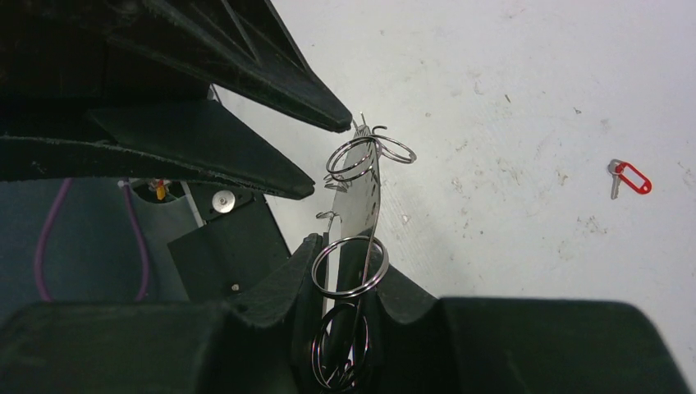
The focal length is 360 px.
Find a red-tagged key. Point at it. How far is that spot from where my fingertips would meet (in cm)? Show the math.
Where the fingertips would meet: at (338, 240), depth ≈ 14.9 cm
Red-tagged key: at (631, 176), depth ≈ 45.0 cm
Forward = object depth - fingertip depth = 45.0 - 14.9 = 30.1 cm
Right of the fingertips ≈ 36.9 cm
Down from the fingertips ≈ -4.3 cm
Straight-line distance = √(forward² + right² + down²) = √(30.1² + 36.9² + (-4.3)²) = 47.8 cm
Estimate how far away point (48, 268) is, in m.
0.45
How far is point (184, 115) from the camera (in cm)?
15.6
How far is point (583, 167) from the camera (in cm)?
45.4
